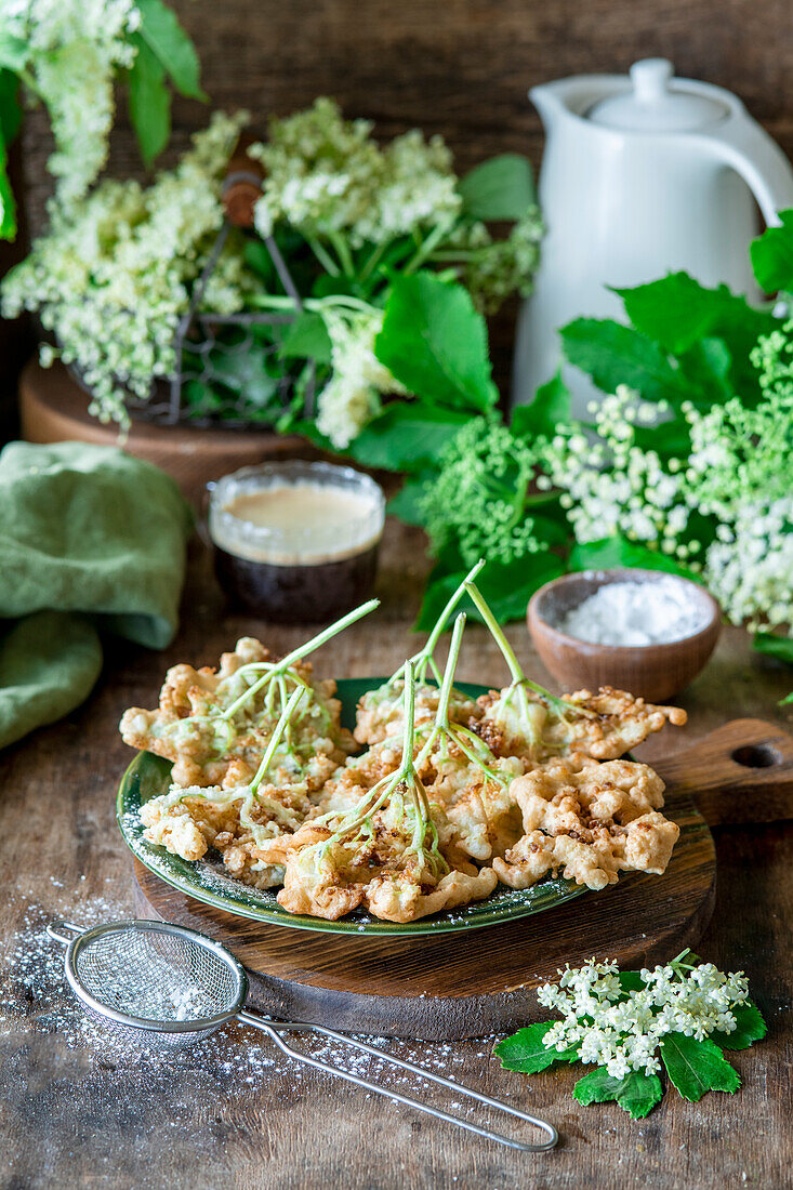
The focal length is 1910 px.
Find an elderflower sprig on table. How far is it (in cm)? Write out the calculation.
Pixel: (642, 1030)
Opposite edges: (497, 1046), (764, 1022)
Size in pixels = √((764 - 497)² + (1046 - 1022)²) = 268 px
True size ≈ 9.4 cm
Distance = focal length × true size / size in pixels = 1910 × 9.4 / 268 = 67.0 cm
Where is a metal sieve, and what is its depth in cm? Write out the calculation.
Pixel: (214, 996)
Opposite edges: (50, 936), (557, 1139)
Size in pixels = √((557 - 50)² + (1139 - 936)²) = 546 px
True size ≈ 19.8 cm
Distance = focal length × true size / size in pixels = 1910 × 19.8 / 546 = 69.3 cm
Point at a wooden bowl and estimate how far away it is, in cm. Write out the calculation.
Pixel: (617, 661)
Opposite edges: (529, 622), (708, 658)
Size in pixels = √((708 - 529)² + (658 - 622)²) = 183 px
True size ≈ 8.2 cm
Distance = focal length × true size / size in pixels = 1910 × 8.2 / 183 = 85.6 cm
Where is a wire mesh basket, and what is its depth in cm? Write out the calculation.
Pixel: (227, 345)
Opposite edges: (206, 424), (259, 176)
Size in pixels = √((259 - 206)² + (424 - 176)²) = 254 px
True size ≈ 14.4 cm
Distance = focal length × true size / size in pixels = 1910 × 14.4 / 254 = 108.3 cm
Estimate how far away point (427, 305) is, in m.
0.99
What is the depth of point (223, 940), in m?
0.70
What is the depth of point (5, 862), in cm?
77.3
